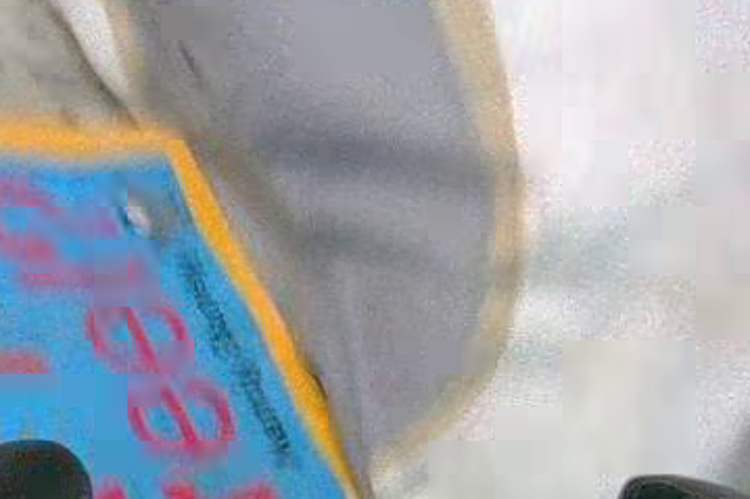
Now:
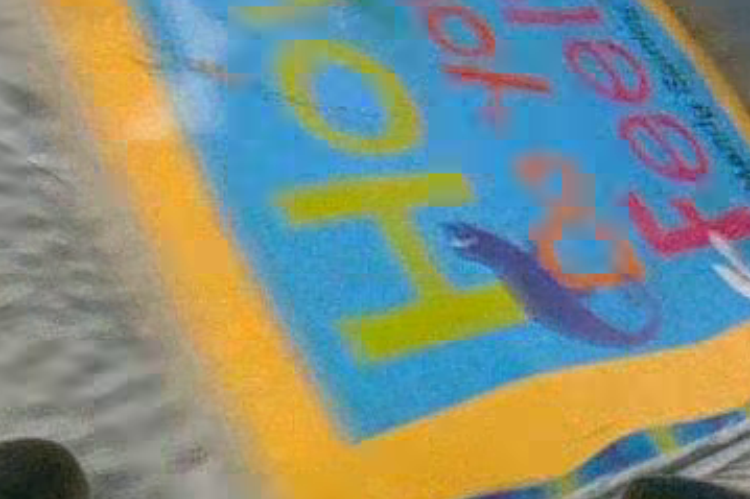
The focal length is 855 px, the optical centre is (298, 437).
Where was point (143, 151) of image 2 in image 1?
out of view
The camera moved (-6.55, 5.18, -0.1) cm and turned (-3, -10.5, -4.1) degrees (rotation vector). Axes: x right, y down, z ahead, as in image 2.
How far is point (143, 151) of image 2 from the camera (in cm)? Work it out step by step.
Same point in image 1: out of view, so can't triangulate
Depth: about 13.3 cm
